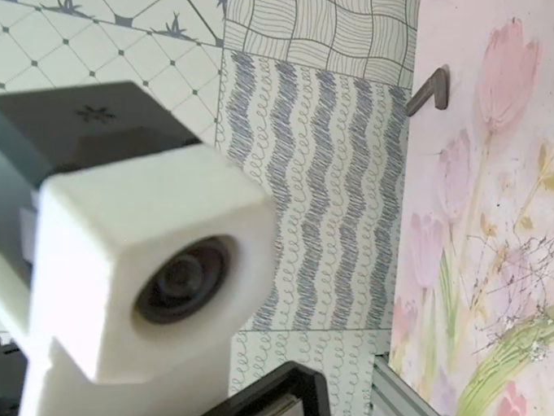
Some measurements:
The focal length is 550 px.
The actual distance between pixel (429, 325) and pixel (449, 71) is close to 302 millimetres.
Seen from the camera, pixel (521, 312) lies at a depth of 475 millimetres.
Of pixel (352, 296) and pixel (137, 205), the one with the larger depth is pixel (352, 296).
